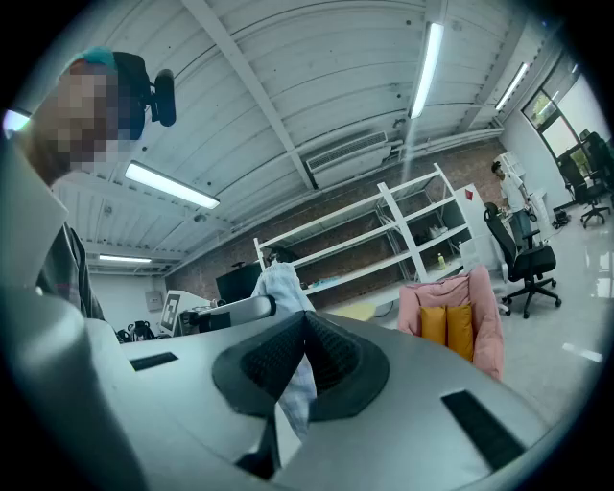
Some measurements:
The distance from the camera to the cloth at (279, 283) is 0.6 ft.
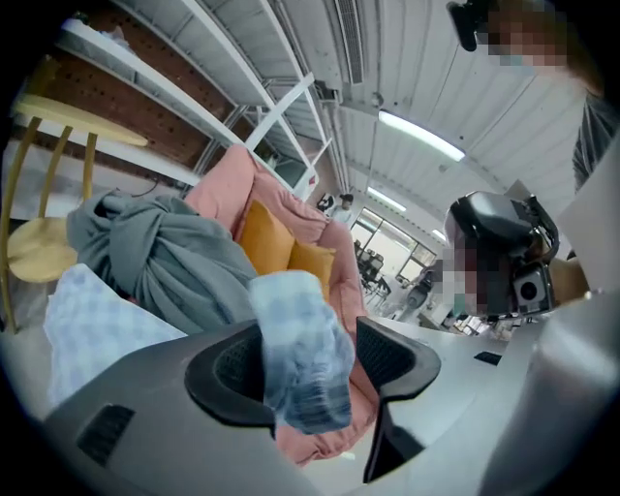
The distance from the camera to the spot at pixel (316, 193) is 13.3 ft.
